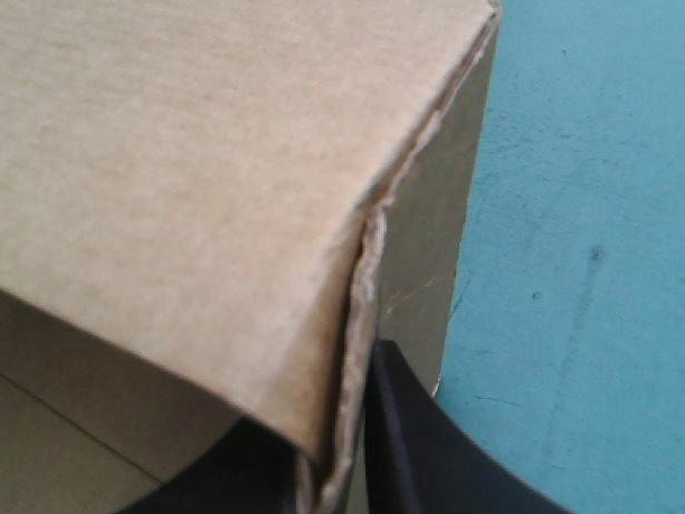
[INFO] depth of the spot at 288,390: 81mm
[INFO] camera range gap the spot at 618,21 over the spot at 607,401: 103mm
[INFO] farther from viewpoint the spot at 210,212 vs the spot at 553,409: the spot at 553,409
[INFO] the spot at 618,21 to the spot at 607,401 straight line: 241mm
